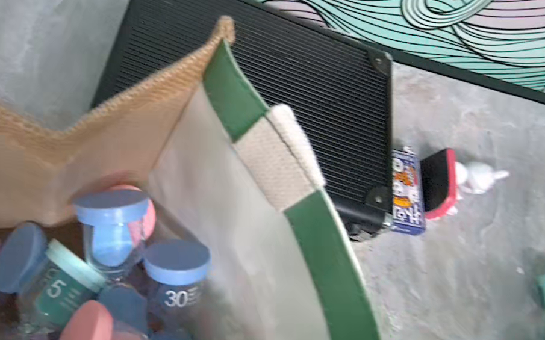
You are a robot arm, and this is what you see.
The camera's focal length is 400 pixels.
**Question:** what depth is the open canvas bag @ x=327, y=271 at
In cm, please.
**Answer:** Roughly 18.6 centimetres from the viewpoint.

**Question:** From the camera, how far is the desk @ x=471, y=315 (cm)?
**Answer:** About 48.4 centimetres.

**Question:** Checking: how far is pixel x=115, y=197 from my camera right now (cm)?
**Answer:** I'd estimate 24.1 centimetres.

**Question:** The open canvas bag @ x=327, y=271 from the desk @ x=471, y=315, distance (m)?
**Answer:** approx 0.371 metres

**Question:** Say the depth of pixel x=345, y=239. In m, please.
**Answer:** Somewhere near 0.175 metres.

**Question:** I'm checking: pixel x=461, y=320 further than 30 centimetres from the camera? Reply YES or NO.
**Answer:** YES

